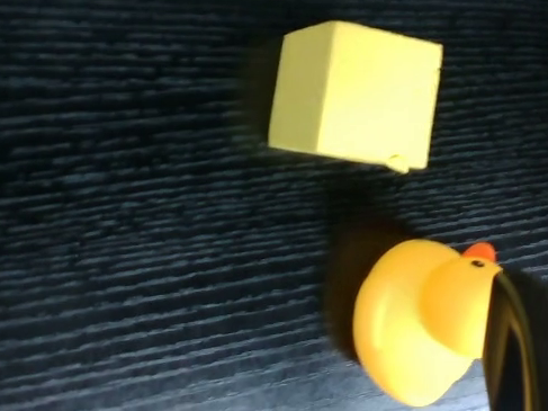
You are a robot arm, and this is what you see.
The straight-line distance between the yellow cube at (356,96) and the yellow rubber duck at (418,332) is 0.075 m.
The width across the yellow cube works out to 0.051 m.
